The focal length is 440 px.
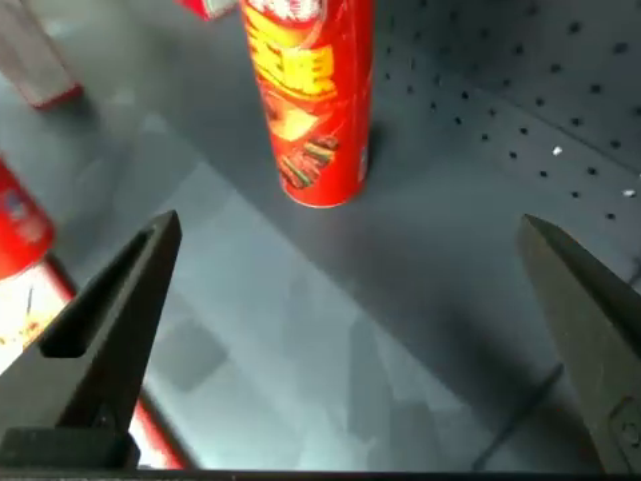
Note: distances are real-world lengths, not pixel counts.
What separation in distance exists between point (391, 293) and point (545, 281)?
18.8 cm

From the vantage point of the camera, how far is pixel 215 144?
14.77 inches

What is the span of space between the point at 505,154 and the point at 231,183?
211 mm

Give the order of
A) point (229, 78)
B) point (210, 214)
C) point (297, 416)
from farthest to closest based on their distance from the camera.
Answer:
point (229, 78)
point (210, 214)
point (297, 416)

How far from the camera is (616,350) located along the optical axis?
0.079 m

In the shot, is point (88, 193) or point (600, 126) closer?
point (600, 126)

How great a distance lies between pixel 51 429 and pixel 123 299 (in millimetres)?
29

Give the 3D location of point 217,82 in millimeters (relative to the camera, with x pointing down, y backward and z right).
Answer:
(-152, -417, -99)

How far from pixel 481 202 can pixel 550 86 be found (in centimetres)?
8.8

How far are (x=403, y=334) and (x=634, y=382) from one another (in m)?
0.206

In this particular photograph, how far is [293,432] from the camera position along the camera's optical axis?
0.257m

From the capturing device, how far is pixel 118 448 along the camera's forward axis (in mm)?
61

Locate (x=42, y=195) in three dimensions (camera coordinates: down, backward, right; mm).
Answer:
(-38, -369, -236)

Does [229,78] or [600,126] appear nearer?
[600,126]

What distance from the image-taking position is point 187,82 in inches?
16.60

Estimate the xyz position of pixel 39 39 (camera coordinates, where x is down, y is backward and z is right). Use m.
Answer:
(-0.169, -0.365, -0.236)

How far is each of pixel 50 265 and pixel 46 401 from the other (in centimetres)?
31.1

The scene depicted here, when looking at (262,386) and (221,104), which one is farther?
(221,104)

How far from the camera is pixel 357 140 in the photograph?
0.275 metres

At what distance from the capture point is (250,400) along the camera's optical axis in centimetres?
26.8

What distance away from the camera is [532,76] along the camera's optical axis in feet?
0.892

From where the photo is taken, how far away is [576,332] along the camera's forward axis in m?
0.092

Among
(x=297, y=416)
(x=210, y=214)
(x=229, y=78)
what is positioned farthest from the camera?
(x=229, y=78)
